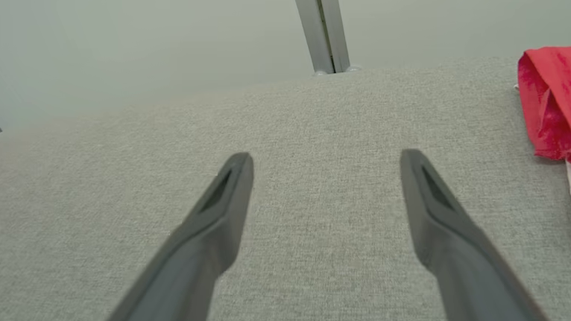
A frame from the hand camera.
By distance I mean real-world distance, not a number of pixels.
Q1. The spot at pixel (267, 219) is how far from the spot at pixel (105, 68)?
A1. 0.782 m

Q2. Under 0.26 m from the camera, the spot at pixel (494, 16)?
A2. no

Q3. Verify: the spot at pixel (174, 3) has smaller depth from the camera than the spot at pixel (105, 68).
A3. yes

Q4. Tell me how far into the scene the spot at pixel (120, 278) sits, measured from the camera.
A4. 0.254 m

